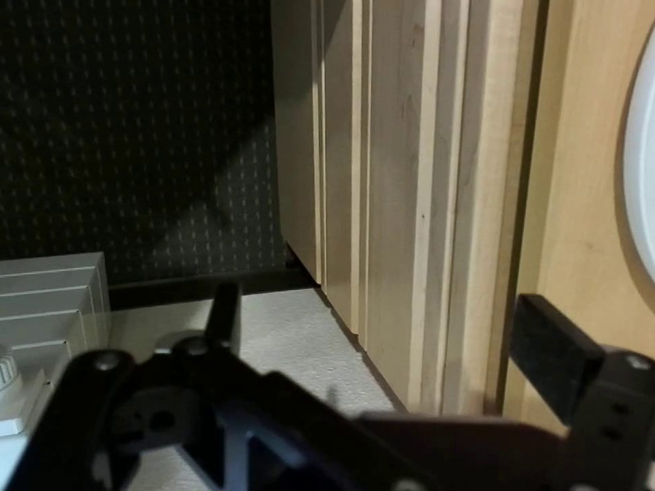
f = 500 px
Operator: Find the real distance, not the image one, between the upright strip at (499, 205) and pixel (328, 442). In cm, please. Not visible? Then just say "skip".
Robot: About 24.2 centimeters.
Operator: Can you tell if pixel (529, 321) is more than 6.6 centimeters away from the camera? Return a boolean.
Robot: True
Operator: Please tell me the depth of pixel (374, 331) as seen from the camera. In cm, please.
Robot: About 49.4 centimeters.
